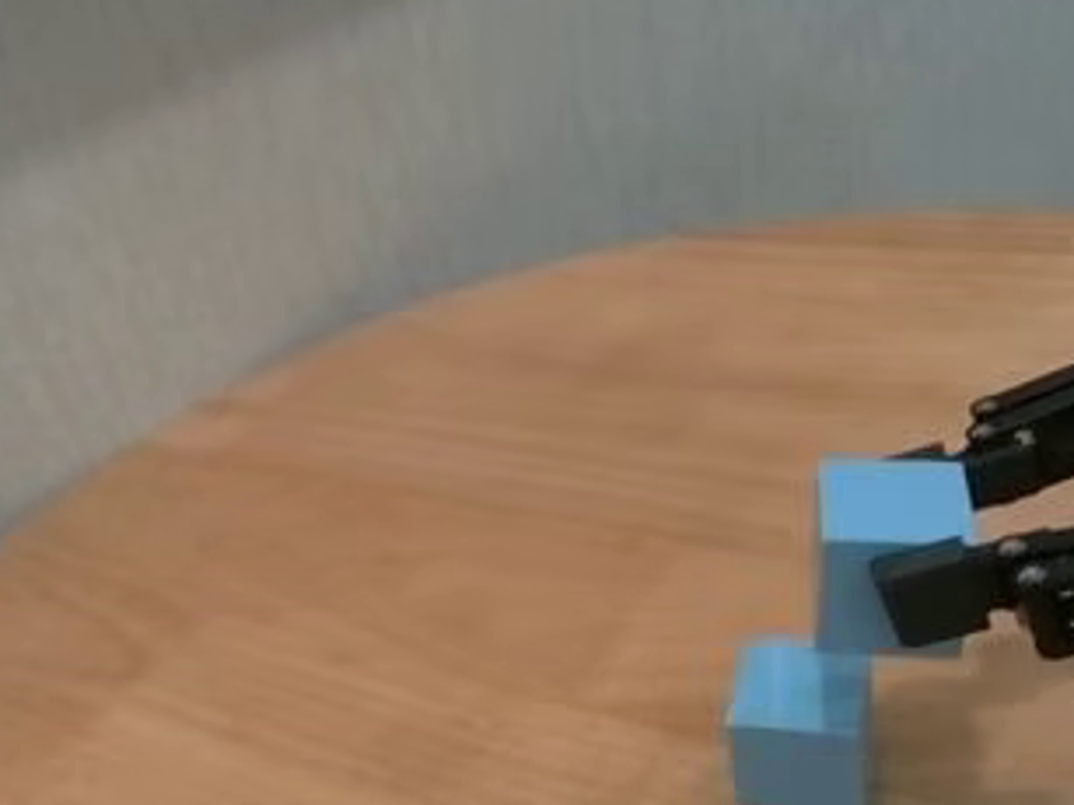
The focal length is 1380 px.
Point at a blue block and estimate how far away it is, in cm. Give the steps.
Pixel: (799, 705)
Edge pixels: (725, 731), (865, 731)
Size in pixels = 865 - 725 = 140 px
Actual size ~ 3.0 cm
Depth = focal length * actual size / size in pixels = 1380 * 3.0 / 140 = 29.6 cm
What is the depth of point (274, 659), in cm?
41.6
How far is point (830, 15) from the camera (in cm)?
77.5
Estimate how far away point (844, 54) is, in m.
0.794
